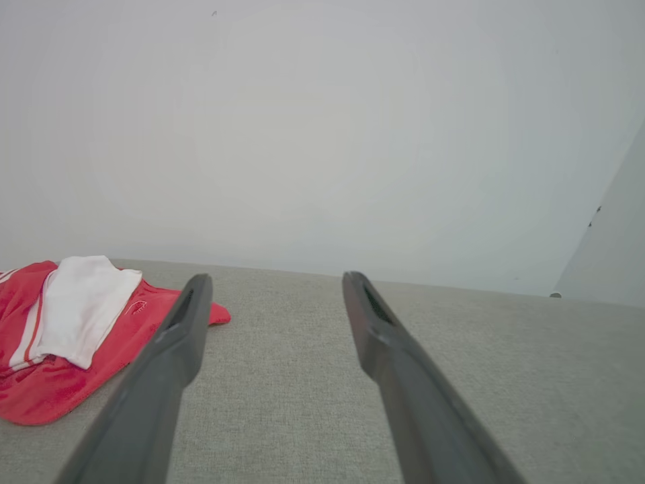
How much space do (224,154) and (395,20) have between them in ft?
1.087

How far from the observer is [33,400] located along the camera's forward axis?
0.681 feet

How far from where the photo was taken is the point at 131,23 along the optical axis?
0.413 metres

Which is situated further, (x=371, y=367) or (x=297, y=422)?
(x=297, y=422)

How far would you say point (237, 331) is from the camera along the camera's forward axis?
33.2 cm

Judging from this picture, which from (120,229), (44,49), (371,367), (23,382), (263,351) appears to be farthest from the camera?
(120,229)

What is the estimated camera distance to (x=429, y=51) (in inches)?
20.82

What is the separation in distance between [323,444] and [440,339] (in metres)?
0.177

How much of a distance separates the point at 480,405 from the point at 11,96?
692 mm

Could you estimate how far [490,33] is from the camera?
1.759 feet

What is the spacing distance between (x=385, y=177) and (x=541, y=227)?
367mm

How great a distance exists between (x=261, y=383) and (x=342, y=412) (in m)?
0.070

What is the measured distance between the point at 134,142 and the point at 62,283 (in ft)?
0.938

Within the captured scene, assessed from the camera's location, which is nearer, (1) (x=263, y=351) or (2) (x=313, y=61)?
(1) (x=263, y=351)

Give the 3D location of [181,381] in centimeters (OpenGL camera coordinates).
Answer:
(-3.3, -3.3, -7.6)

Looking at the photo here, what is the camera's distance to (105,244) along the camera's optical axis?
0.544 metres

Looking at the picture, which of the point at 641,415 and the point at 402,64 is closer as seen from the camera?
the point at 641,415

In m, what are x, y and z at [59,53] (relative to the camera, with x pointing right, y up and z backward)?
(-0.369, 0.267, -0.405)

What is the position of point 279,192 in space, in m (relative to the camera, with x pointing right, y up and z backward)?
(-0.077, 0.087, -0.577)

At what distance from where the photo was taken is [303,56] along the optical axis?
489 mm

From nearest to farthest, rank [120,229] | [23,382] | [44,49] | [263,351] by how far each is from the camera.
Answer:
[23,382], [263,351], [44,49], [120,229]

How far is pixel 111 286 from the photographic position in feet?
1.042

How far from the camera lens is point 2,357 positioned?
21.8 centimetres
